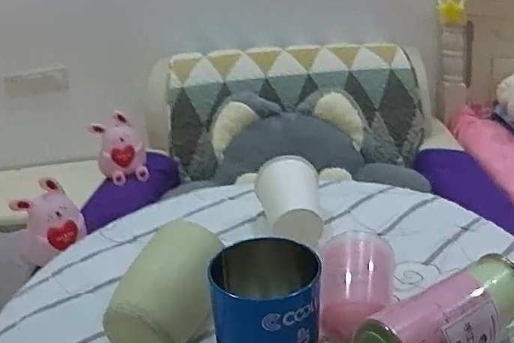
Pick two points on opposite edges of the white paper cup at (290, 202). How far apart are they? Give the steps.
Physical size: about 5.7 cm
Endpoints: (262, 206), (319, 199)
Apparent size = sqrt((319 - 262)^2 + (206 - 199)^2) = 57 px
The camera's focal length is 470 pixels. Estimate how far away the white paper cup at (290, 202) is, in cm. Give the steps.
Depth = focal length * physical size / apparent size = 470 * 5.7 / 57 = 47.0 cm
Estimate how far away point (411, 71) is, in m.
1.05
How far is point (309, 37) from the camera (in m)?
1.18
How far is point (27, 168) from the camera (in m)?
1.54
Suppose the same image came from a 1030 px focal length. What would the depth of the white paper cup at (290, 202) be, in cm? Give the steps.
Depth = focal length * physical size / apparent size = 1030 * 5.7 / 57 = 103.0 cm
